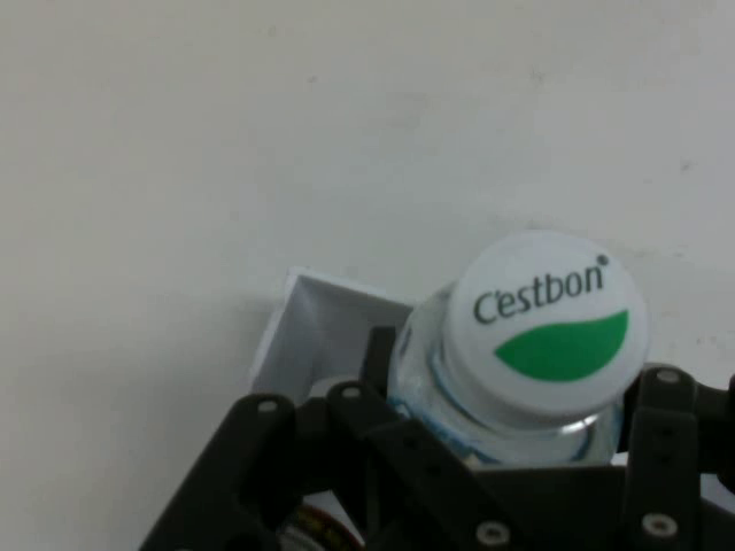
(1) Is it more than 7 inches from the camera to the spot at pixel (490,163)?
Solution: yep
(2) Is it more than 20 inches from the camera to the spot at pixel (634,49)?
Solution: nope
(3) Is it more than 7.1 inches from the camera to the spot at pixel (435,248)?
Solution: yep
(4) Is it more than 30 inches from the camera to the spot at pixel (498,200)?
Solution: nope
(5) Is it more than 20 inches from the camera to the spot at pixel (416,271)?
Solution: nope
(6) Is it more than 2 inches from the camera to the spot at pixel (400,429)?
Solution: yep
